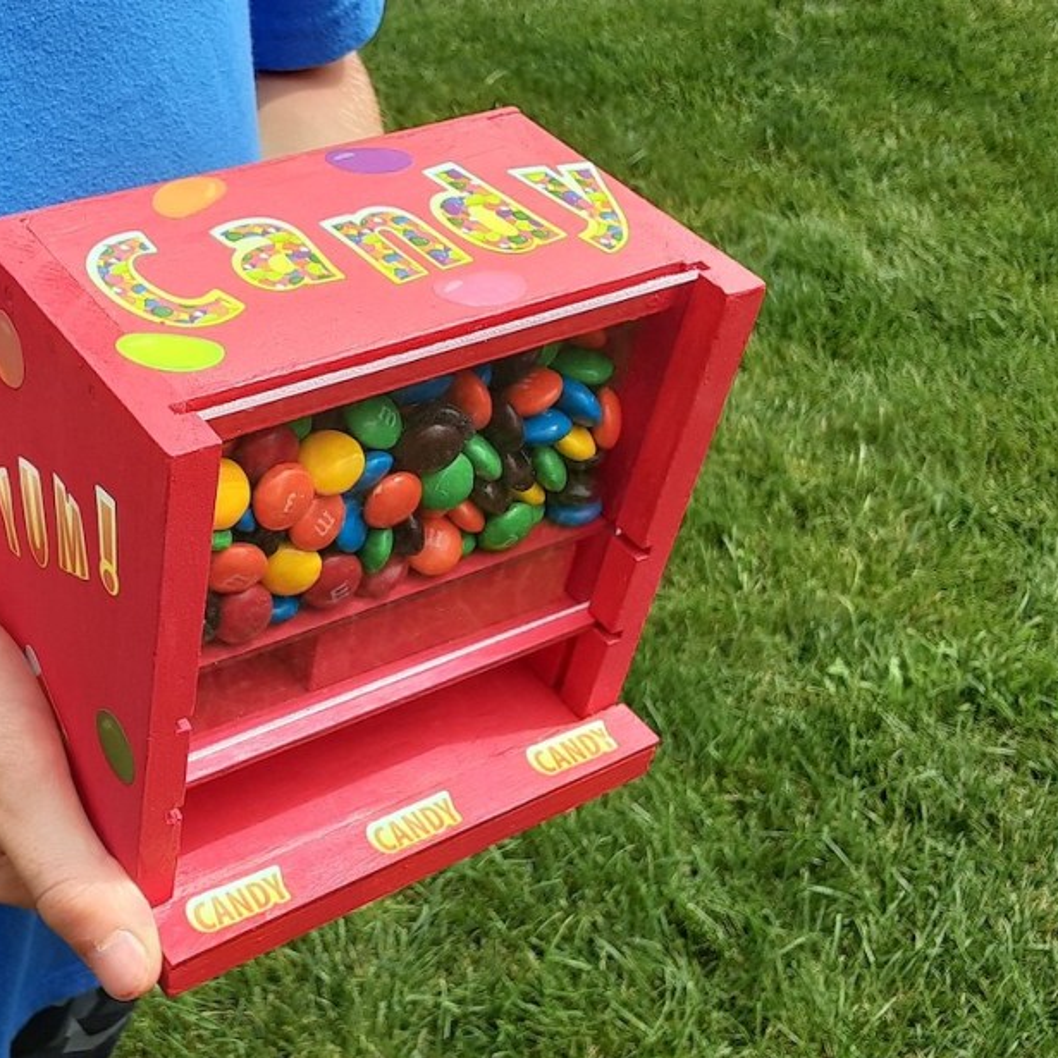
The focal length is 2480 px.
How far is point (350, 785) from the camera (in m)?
0.567
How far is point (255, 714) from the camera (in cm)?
54.1
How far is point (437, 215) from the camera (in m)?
0.505
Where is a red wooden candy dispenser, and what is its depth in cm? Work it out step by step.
Location: (336, 506)
Endpoints: (167, 986), (534, 126)
Size in pixels = √((534 - 167)² + (986 - 126)²) = 935 px
Real size ≈ 19.3 cm
Depth = focal length × real size / size in pixels = 2480 × 19.3 / 935 = 51.2 cm
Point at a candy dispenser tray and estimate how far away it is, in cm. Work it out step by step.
Location: (372, 783)
Endpoints: (157, 914), (621, 706)
Size in pixels = √((621 - 157)² + (914 - 706)²) = 508 px
Real size ≈ 11.6 cm
Depth = focal length × real size / size in pixels = 2480 × 11.6 / 508 = 56.6 cm
